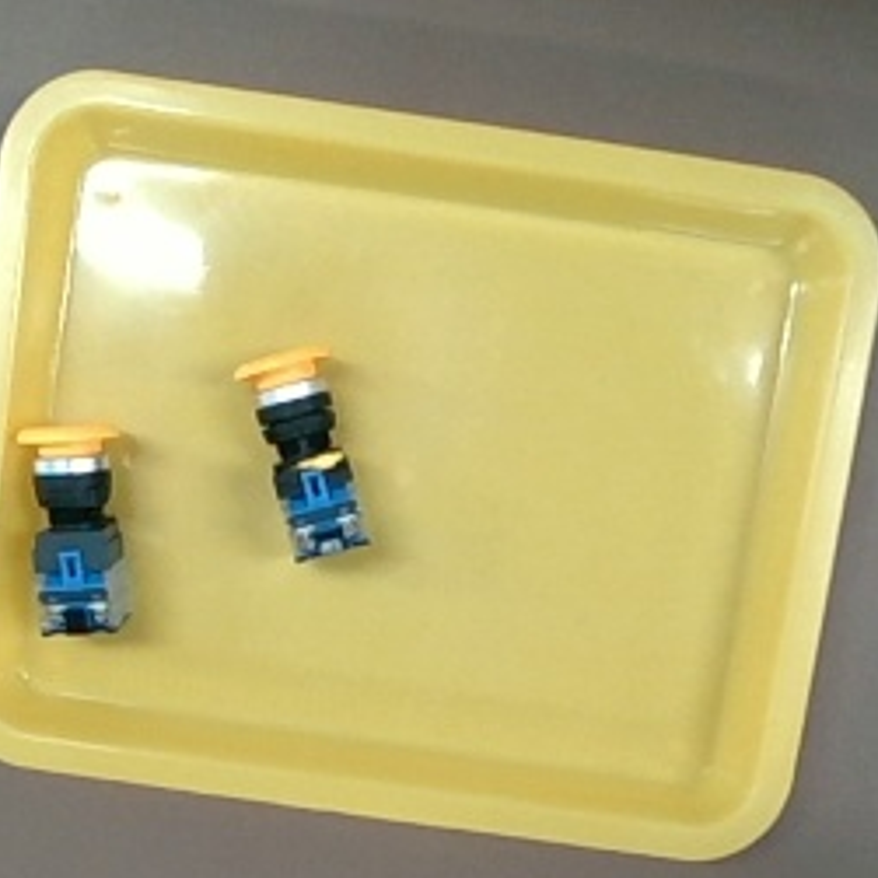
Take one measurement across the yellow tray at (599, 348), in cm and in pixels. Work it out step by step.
Physical span ≈ 26.6 cm
Opposite edges: (357, 813), (454, 124)
Span in pixels = √((454 - 357)² + (813 - 124)²) = 696 px
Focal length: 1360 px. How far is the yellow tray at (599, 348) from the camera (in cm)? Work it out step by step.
Distance = focal length × physical span / span in pixels = 1360 × 26.6 / 696 = 52.0 cm
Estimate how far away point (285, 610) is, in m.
0.549
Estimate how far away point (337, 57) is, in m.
0.525
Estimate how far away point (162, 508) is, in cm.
54.5
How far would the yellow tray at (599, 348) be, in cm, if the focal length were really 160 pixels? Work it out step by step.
Distance = focal length × physical span / span in pixels = 160 × 26.6 / 696 = 6.1 cm
